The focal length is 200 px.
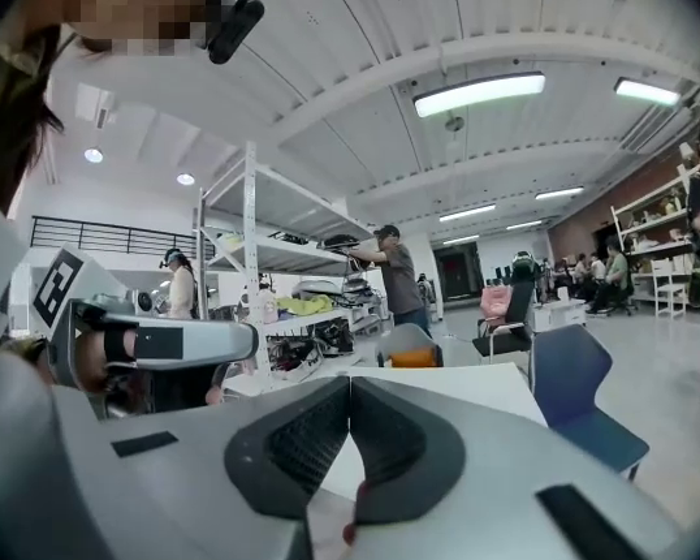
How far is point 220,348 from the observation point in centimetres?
10.8

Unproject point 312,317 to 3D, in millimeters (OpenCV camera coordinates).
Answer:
(-221, 222, 1145)

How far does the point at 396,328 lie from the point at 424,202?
10.728 ft

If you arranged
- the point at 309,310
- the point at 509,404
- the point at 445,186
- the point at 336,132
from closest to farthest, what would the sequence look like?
the point at 509,404, the point at 309,310, the point at 336,132, the point at 445,186

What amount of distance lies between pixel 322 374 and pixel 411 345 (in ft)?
2.835

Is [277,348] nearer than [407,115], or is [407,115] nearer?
[277,348]

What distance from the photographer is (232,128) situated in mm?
1387

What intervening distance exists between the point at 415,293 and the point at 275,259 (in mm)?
1180

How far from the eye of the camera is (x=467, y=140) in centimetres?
206.1

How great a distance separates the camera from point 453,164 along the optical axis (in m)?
2.607

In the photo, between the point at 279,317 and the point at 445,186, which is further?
the point at 445,186

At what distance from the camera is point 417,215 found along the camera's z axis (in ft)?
15.254

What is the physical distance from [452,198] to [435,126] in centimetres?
220.3

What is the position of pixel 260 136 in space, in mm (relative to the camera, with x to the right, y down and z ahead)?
(-915, -1476, 1646)

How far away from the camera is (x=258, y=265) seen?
144.9 cm

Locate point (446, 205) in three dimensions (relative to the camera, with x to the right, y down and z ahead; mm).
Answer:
(2232, -1728, 4089)

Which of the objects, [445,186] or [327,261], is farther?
[445,186]

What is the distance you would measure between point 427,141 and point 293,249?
2336mm

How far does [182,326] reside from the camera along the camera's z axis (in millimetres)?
95

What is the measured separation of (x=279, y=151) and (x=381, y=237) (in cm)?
153.3

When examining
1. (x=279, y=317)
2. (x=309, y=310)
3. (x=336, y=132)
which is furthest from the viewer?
(x=336, y=132)

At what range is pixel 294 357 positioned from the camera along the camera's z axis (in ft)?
4.153

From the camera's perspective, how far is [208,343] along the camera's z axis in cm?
10.4
